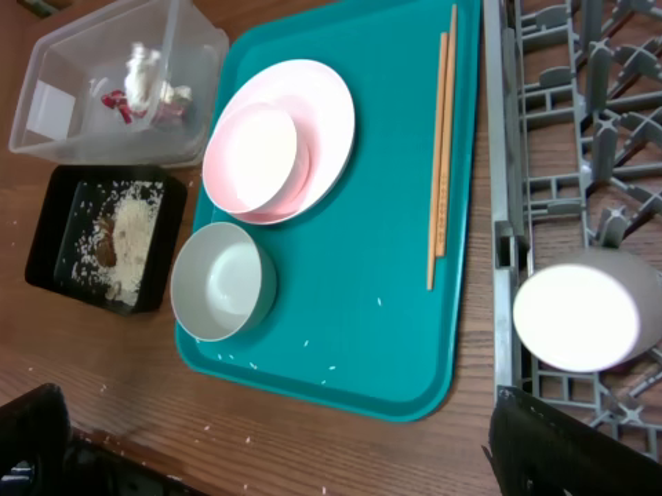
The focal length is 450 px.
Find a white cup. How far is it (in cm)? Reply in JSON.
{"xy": [592, 314], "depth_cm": 22.1}
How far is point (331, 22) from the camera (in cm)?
49.6
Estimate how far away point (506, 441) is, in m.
0.09
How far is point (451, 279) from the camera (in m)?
0.36
